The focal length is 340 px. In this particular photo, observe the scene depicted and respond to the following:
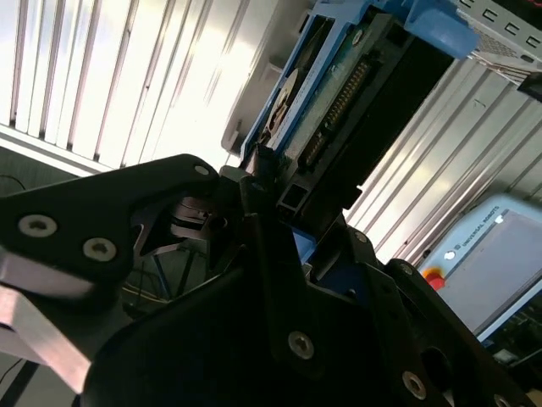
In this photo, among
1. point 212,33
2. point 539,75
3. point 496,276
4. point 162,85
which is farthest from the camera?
point 496,276

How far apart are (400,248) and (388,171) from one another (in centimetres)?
15.7

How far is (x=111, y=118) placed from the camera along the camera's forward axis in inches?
18.63

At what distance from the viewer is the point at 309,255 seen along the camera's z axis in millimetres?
127

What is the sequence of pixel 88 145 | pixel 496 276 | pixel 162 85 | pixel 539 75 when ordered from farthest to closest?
pixel 496 276, pixel 88 145, pixel 162 85, pixel 539 75

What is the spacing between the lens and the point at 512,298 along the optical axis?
61.1cm

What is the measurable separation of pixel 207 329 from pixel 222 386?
1.2 cm

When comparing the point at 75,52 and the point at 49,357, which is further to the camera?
the point at 75,52

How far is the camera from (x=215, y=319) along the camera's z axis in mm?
70

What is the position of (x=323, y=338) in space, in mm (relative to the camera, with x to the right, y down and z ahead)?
(11, 28, 69)

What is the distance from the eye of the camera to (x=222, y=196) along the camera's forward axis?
4.45 inches

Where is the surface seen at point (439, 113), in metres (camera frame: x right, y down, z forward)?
(0.238, -0.124, 0.468)

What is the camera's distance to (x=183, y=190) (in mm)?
98

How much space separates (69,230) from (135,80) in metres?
0.438

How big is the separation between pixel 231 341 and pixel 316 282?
6.2cm

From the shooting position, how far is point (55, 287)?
6.2cm

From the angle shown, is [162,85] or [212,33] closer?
[212,33]

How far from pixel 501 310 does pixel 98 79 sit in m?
0.784

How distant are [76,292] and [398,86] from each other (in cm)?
9.6

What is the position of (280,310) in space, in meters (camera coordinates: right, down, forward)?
(0.002, 0.023, 0.070)

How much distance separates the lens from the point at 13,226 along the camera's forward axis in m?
0.063

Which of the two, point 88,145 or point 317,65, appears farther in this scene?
point 88,145

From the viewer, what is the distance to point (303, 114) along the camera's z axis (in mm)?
136
